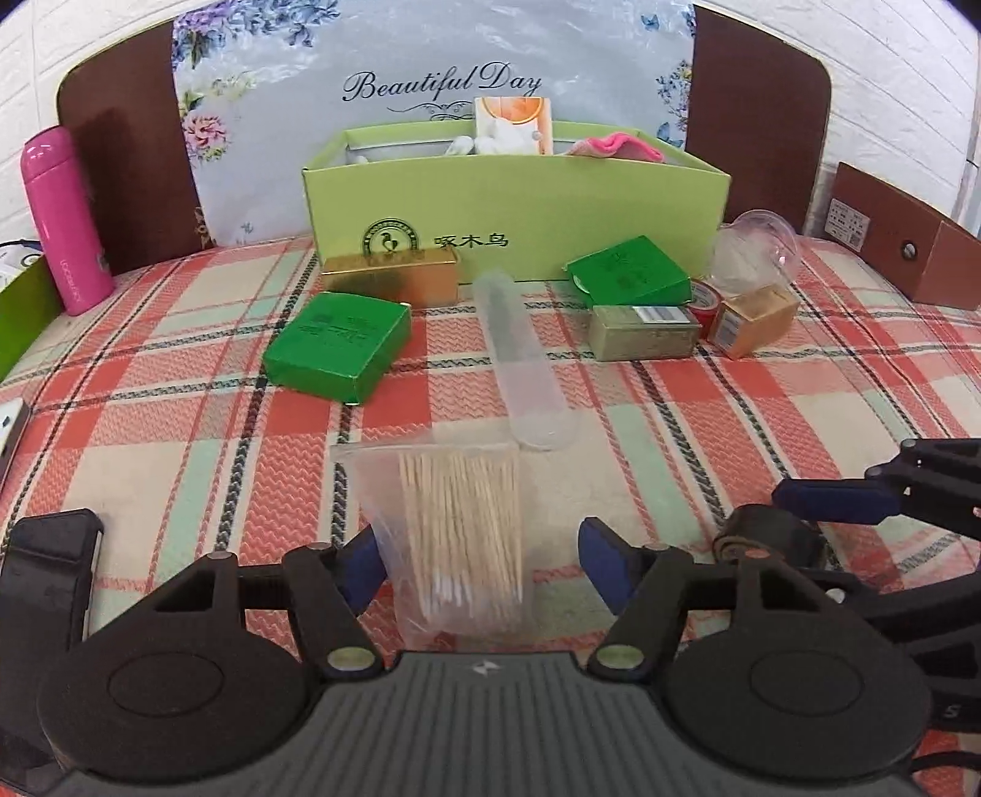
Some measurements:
Prompt: Would a 0.047 metres slot accommodate the olive box at 644,331 widthwise?
Response: yes

Prompt: Estimate the camera's range to the orange box at 755,319.
Response: approximately 0.231 metres

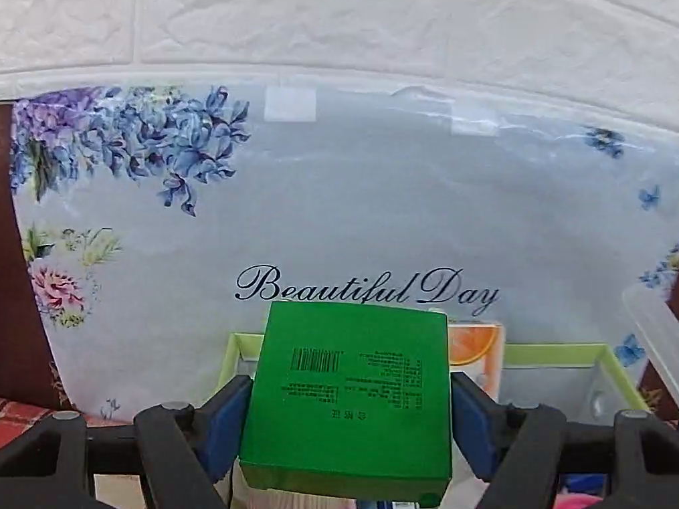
Prompt: Would a 0.1 metres slot accommodate the green box widthwise?
Response: yes

Prompt: Estimate the camera's range to the lime-rimmed tray.
Response: approximately 0.339 metres

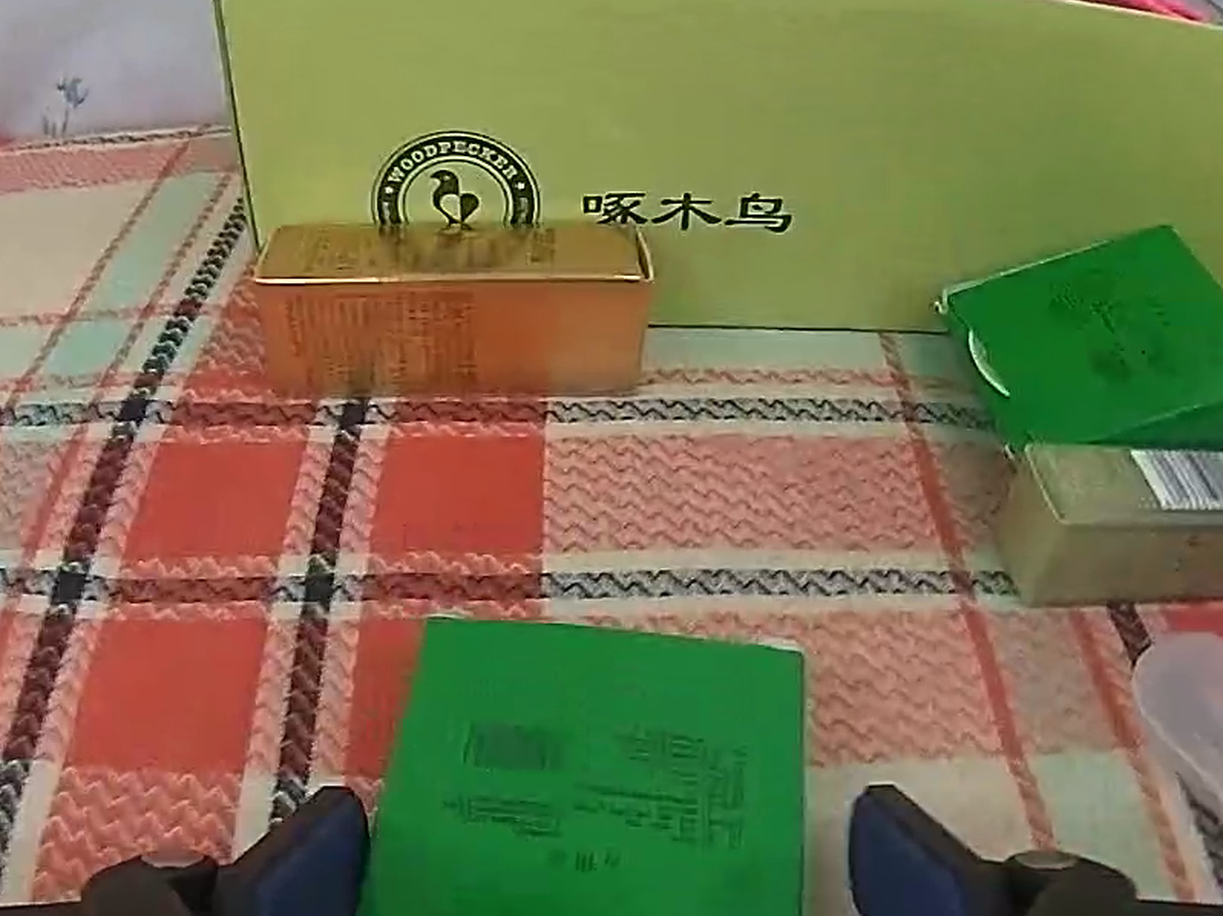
Prompt: Estimate the camera's range to the olive tin.
Response: approximately 0.193 metres

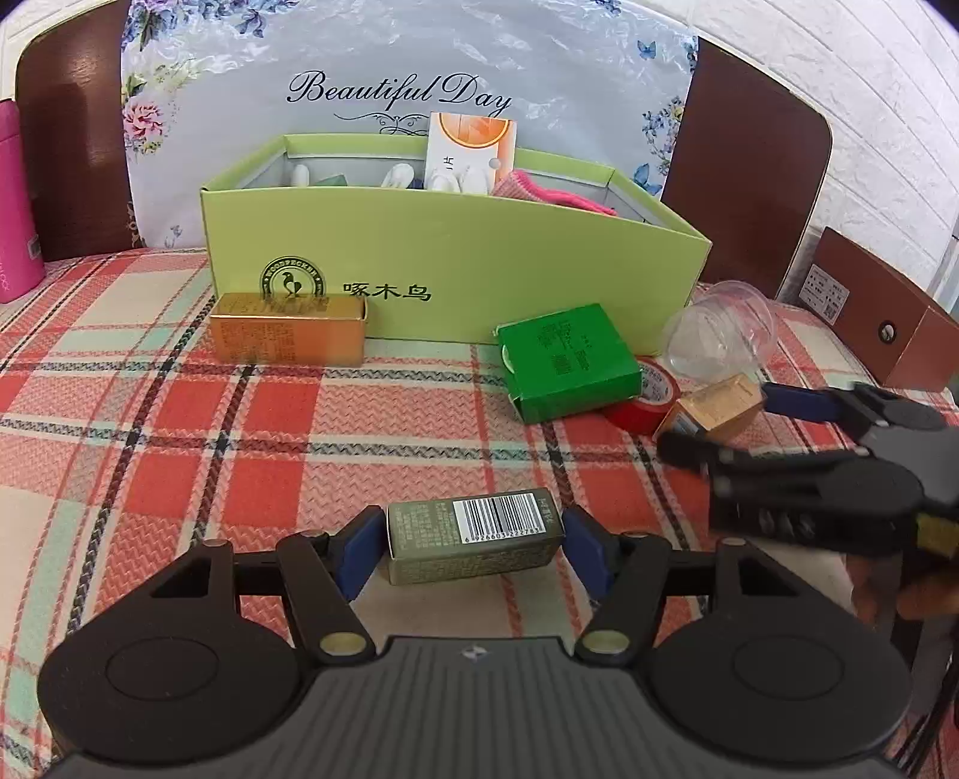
Prompt: Estimate the camera's range to the red tape roll.
Response: approximately 0.220 metres

